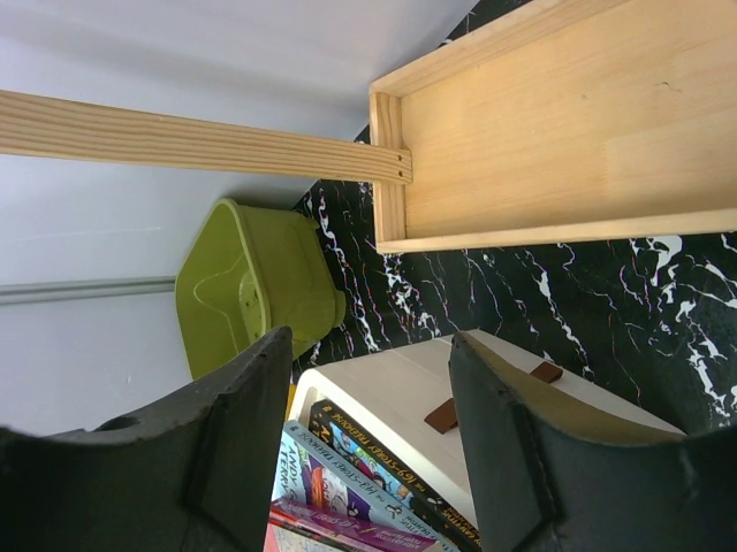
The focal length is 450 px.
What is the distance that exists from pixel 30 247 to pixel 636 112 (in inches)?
34.09

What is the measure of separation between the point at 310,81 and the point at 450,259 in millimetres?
300

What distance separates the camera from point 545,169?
49.2 cm

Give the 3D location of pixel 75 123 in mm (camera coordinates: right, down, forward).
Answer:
(-250, -133, 375)

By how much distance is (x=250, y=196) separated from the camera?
31.63 inches

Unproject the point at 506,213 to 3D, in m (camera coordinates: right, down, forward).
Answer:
(0.157, -0.080, 0.531)

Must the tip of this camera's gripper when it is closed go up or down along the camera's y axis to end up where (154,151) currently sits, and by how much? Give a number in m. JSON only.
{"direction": "up", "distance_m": 0.140}

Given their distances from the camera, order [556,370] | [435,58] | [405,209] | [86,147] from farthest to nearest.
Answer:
[405,209]
[435,58]
[556,370]
[86,147]

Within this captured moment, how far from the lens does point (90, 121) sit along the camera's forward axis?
0.382m

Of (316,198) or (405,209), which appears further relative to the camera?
(316,198)

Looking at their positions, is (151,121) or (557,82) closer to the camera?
(151,121)

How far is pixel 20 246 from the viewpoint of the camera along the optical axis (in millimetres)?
714

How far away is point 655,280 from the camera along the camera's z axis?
1.386 ft

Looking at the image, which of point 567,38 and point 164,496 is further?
point 567,38

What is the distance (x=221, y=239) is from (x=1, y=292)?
15.61 inches

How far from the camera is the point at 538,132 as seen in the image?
49.6 cm

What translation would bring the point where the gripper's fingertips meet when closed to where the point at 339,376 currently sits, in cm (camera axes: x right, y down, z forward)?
(-2.9, 6.7, 25.7)

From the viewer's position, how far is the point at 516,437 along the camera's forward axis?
3.19 inches

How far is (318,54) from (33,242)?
0.547 m

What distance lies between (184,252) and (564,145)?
0.744 metres

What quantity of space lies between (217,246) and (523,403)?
0.891 metres

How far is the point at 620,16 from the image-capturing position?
0.426 meters

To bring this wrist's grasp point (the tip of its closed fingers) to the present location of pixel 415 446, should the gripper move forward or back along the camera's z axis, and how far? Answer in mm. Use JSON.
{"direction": "forward", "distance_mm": 175}

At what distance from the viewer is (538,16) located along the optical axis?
0.453 metres

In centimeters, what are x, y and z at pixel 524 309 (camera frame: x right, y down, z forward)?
(17.8, 3.4, 52.9)

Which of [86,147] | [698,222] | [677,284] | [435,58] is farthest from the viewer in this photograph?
[435,58]

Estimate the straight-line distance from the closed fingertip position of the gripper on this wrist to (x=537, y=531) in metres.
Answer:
0.085
